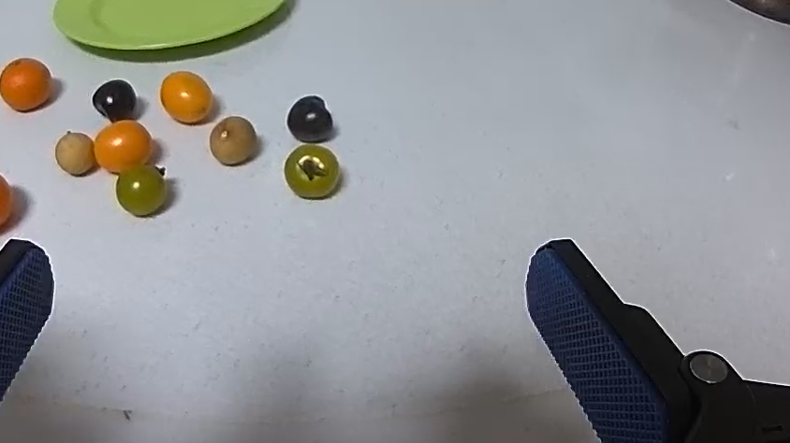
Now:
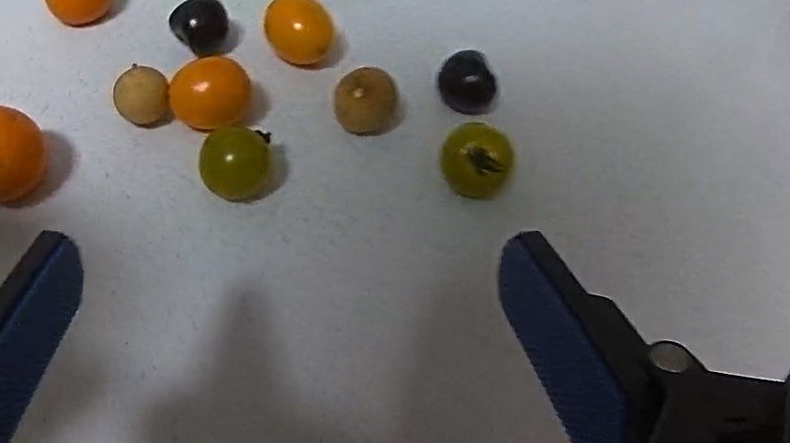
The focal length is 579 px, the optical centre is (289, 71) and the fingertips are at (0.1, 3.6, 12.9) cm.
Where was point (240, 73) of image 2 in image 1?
[144, 132]
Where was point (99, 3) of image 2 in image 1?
[40, 92]
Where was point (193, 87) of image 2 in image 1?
[110, 143]
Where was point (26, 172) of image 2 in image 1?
out of view
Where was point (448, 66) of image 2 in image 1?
[294, 109]
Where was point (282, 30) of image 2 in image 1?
[173, 99]
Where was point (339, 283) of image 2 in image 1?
[214, 264]
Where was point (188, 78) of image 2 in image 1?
[107, 137]
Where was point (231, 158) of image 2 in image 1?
[137, 185]
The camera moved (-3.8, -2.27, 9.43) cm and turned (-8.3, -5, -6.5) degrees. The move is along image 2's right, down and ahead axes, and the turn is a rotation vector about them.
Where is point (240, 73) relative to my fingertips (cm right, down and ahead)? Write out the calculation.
Match in image 1: (144, 132)
Lens distortion: too large to triangulate
Depth by eye ≈ 23.9 cm
Right of the camera = (x − centre x) × depth / focal length = (240 − 289) × 23.9 / 579 = -2.0 cm
Down from the camera = (y − centre y) × depth / focal length = (73 − 71) × 23.9 / 579 = 0.1 cm
Offset = (right, down, depth) − fingertips = (-2.0, 0.1, 23.9) − (0.1, 3.6, 12.9) = (-2.1, -3.5, 11.0) cm
Would the fingertips close on that exact spot? no
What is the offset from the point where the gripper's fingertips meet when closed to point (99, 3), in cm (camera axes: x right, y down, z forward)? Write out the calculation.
Match in image 1: (40, 92)
Lens distortion: too large to triangulate
Depth by eye ≈ 30.0 cm
Right of the camera ≈ -10.3 cm
Down from the camera ≈ -3.7 cm
Offset = (right, down, depth) − fingertips = (-10.3, -3.7, 30.0) − (0.1, 3.6, 12.9) = (-10.4, -7.3, 17.1) cm
Would the fingertips close on that exact spot? no
